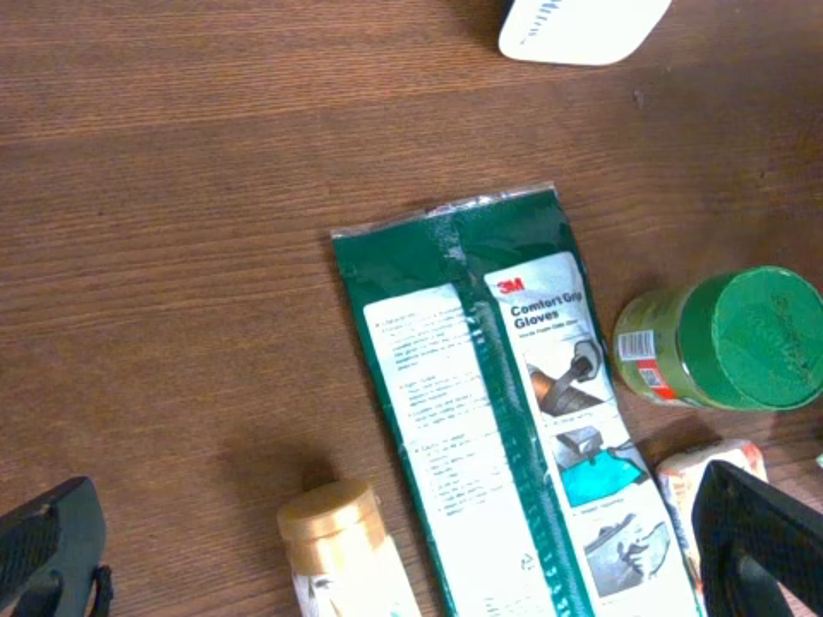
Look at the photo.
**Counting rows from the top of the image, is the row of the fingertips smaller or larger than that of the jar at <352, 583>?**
The row number is smaller for the fingertips.

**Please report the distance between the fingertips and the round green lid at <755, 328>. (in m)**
Distance from the claw tips to the round green lid at <755, 328> is estimated at 0.232 m.

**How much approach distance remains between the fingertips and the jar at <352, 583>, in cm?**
To be level with the jar at <352, 583>, the gripper must still advance 9.7 cm.

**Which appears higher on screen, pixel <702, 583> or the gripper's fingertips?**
The gripper's fingertips are higher in the shot.

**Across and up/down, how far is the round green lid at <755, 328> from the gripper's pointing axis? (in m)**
The alignment correction needed for the round green lid at <755, 328> in the gripper frame is 0.169 m right and 0.046 m down.

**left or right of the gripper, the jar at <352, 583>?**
With the gripper as reference, the jar at <352, 583> sits to the left.

